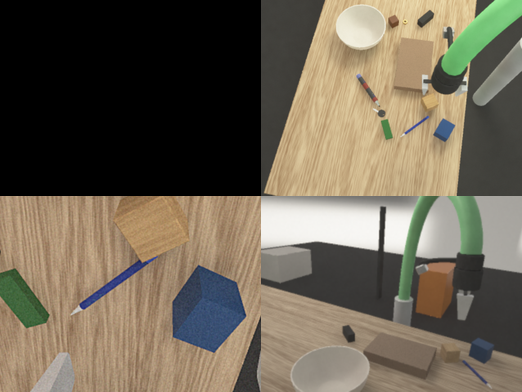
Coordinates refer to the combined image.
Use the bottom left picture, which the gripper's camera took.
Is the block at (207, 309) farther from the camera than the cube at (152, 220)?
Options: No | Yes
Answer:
Yes
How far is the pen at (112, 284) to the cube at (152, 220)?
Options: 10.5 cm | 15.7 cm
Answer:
10.5 cm
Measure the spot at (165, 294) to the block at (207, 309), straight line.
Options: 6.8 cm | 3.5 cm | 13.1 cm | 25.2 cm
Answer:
6.8 cm
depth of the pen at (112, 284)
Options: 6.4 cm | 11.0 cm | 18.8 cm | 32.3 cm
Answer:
32.3 cm
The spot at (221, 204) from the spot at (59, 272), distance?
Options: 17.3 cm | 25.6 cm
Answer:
17.3 cm
